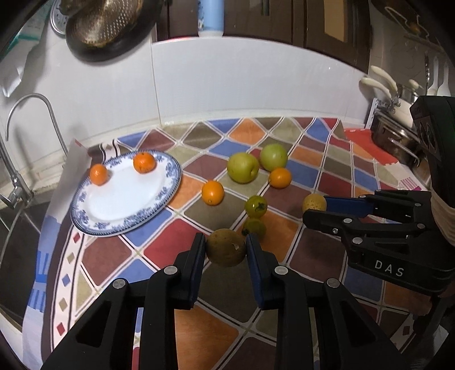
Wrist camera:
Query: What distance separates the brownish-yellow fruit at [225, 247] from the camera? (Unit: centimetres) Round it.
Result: 11 centimetres
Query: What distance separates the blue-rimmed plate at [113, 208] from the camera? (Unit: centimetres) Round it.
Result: 24 centimetres
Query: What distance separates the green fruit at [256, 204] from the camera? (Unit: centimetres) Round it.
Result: 21 centimetres
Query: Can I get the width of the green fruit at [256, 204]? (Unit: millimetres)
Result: 30 millimetres
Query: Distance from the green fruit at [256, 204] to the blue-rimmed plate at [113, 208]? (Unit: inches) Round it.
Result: 9 inches
